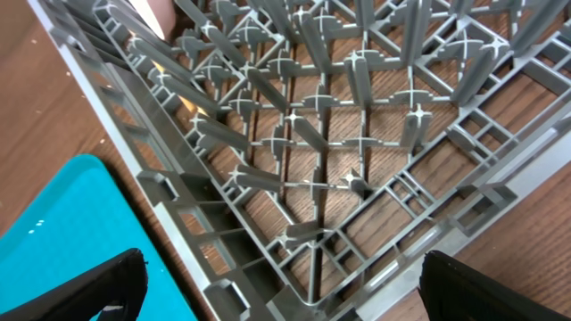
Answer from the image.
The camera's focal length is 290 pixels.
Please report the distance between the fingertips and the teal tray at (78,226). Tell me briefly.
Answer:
About 14.6 in from the teal tray.
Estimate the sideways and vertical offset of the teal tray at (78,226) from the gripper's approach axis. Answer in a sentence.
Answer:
It's 10.2 in to the left and 6.1 in down in the gripper's frame.
